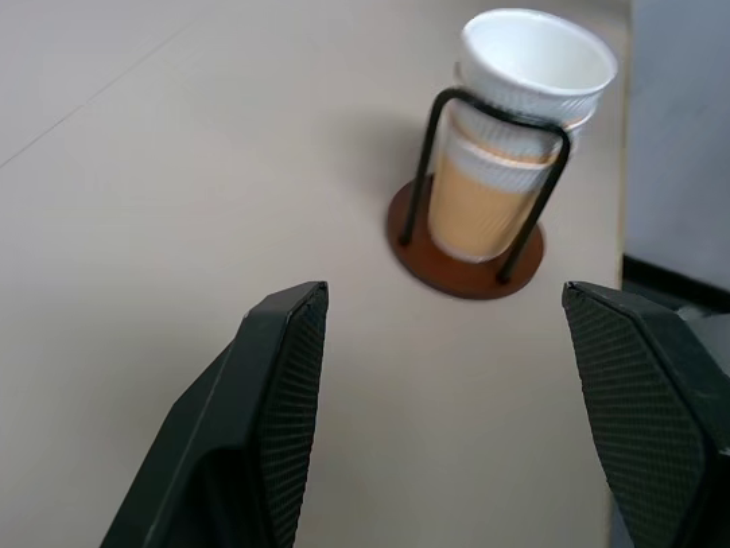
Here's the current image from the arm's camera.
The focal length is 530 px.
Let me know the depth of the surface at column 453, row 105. About 10.6 in.
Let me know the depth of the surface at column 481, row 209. About 11.4 in.
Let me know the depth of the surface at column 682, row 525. About 2.5 in.
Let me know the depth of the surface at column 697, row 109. About 34.2 in.
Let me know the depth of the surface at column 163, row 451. About 2.5 in.
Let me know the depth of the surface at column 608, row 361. About 3.2 in.
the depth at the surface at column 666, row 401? About 2.5 in.
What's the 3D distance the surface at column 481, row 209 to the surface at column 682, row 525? About 9.4 in.
